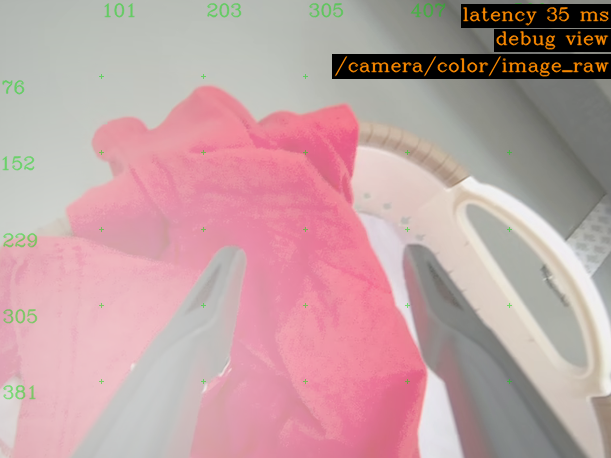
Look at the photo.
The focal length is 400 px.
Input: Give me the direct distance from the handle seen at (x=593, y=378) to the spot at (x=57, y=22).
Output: 17.0 inches
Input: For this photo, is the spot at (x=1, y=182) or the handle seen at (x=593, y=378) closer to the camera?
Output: the handle seen at (x=593, y=378)
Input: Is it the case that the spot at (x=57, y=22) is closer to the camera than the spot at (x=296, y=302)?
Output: no
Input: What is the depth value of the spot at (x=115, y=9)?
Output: 13.1 inches
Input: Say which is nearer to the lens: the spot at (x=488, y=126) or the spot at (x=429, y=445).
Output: the spot at (x=429, y=445)
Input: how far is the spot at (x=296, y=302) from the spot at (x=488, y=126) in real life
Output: 12.5 inches
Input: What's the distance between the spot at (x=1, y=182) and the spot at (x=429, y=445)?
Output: 13.6 inches
